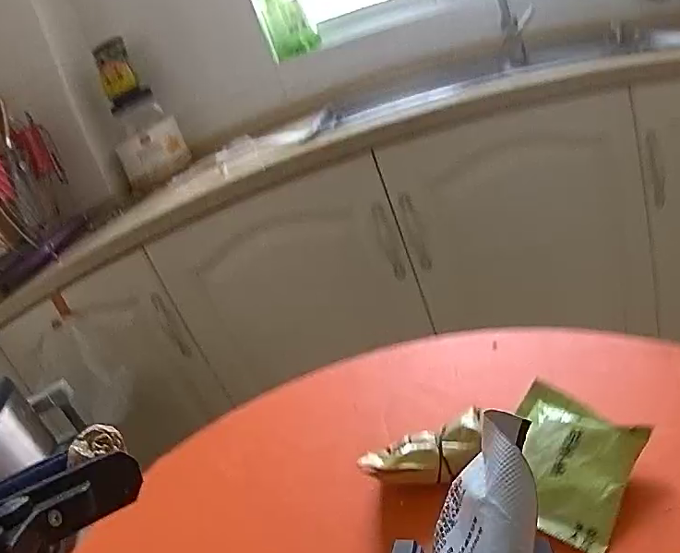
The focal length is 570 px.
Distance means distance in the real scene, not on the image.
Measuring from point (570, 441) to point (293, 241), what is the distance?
0.734 metres

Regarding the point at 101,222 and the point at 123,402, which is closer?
the point at 123,402

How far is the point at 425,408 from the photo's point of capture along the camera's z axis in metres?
0.353

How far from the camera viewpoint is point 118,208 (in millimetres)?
1265

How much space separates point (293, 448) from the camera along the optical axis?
0.373 metres

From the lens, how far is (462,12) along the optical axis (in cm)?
122.6

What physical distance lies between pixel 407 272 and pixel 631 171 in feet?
1.350

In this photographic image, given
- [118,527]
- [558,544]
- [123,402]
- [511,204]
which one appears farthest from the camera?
[123,402]

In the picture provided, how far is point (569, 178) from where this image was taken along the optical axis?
33.87 inches

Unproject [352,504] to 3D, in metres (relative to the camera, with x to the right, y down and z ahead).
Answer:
(0.005, 0.127, 0.304)

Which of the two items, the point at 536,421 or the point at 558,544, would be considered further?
the point at 536,421

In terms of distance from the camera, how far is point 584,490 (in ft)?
0.751

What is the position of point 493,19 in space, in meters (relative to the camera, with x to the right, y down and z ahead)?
(0.319, -0.622, 1.223)

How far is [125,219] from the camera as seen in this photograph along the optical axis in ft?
3.500

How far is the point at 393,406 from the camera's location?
0.369 metres

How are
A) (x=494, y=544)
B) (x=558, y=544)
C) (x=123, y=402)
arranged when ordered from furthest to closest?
1. (x=123, y=402)
2. (x=558, y=544)
3. (x=494, y=544)

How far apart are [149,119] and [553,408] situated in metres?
1.254

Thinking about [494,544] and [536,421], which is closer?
[494,544]

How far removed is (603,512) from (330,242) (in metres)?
0.750

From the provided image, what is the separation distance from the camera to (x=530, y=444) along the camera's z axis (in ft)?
0.845

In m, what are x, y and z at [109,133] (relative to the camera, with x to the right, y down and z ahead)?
(-0.578, -0.374, 1.311)

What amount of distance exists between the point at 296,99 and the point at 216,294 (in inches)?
22.76

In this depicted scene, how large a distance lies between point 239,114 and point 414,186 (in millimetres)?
648
